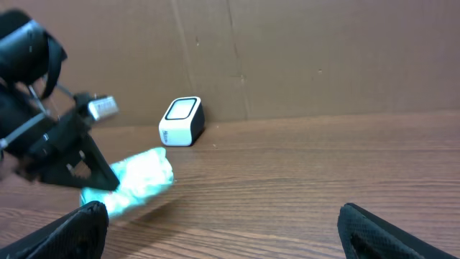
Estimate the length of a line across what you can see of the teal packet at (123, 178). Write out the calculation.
Actual size: about 6.2 cm
Edges: (116, 162), (136, 206)
Size in pixels = sqrt((136 - 116)^2 + (206 - 162)^2) = 48 px
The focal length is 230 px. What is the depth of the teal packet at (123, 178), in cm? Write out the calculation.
Depth = focal length * actual size / size in pixels = 230 * 6.2 / 48 = 29.7 cm
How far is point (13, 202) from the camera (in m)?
0.489
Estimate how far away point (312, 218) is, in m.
0.315
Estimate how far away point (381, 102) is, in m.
0.544
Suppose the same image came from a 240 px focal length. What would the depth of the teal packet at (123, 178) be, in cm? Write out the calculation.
Depth = focal length * actual size / size in pixels = 240 * 6.2 / 48 = 31.0 cm
